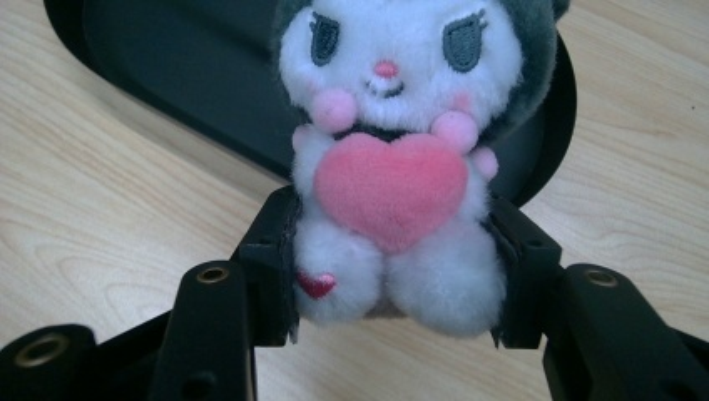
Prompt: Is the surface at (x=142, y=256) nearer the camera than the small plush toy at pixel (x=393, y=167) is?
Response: No.

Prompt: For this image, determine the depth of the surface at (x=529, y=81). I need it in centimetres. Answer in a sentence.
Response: The surface at (x=529, y=81) sits about 7.7 cm away.

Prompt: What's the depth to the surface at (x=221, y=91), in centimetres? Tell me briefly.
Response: About 21.0 cm from the camera.

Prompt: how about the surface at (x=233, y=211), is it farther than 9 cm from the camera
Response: Yes.

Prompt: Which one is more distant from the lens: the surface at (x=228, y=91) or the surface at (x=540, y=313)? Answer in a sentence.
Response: The surface at (x=228, y=91) is further.

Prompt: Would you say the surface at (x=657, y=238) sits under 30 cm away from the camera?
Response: Yes.

